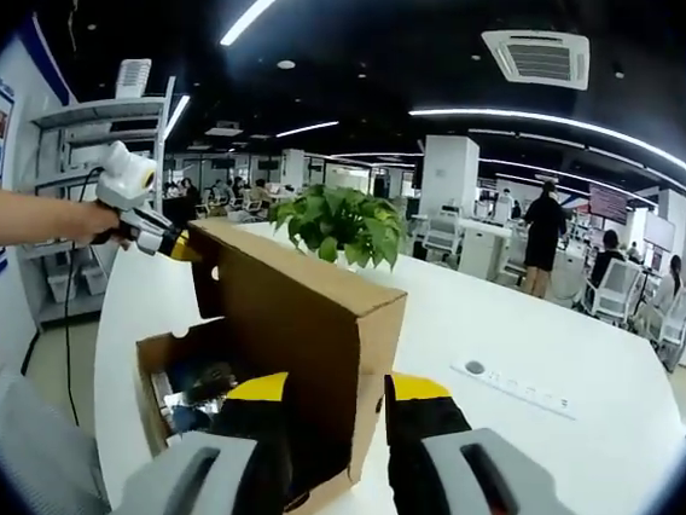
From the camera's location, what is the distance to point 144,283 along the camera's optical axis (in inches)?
24.93

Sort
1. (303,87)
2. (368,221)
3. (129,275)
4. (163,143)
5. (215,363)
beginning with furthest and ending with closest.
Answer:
(303,87) > (163,143) > (129,275) > (368,221) > (215,363)

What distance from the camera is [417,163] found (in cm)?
555.0

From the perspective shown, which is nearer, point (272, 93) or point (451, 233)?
point (451, 233)

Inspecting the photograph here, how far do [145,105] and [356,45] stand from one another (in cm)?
223.2

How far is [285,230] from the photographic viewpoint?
1546 mm

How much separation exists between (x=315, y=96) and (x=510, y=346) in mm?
4461

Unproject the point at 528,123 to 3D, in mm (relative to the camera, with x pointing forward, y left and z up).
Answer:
(3159, -3296, 2391)

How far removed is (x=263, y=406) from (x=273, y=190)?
241.01 inches

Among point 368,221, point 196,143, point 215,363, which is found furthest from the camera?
point 196,143

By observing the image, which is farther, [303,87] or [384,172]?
[384,172]

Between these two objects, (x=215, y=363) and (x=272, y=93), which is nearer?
(x=215, y=363)

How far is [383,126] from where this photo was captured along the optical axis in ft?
16.401

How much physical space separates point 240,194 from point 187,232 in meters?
6.053

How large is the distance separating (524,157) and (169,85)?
6.809m

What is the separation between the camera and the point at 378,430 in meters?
0.279

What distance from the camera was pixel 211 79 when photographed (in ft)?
8.894

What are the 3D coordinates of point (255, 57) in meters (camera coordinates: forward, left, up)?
(2.311, 1.069, 2.510)

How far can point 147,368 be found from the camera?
0.270 metres

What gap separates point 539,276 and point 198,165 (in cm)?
711.4

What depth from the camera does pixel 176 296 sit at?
1.922ft

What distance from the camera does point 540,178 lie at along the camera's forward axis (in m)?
4.711

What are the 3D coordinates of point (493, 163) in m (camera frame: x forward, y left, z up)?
(5.467, -3.905, 2.449)
